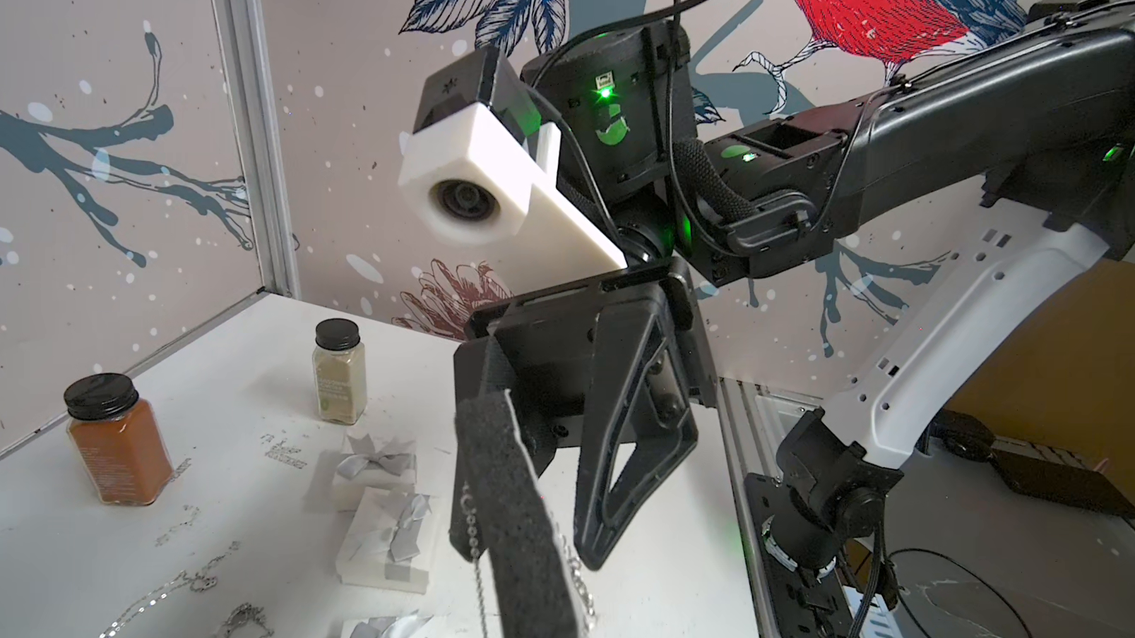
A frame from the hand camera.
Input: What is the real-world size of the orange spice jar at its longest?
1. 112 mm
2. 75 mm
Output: 1
